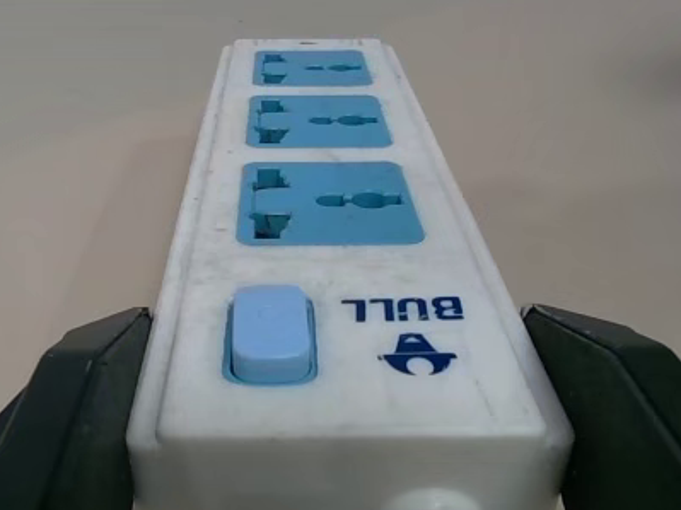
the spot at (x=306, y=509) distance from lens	0.087 m.
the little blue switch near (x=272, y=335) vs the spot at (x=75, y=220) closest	The little blue switch near (x=272, y=335).
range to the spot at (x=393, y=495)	0.086 m.
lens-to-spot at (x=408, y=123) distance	0.164 m.
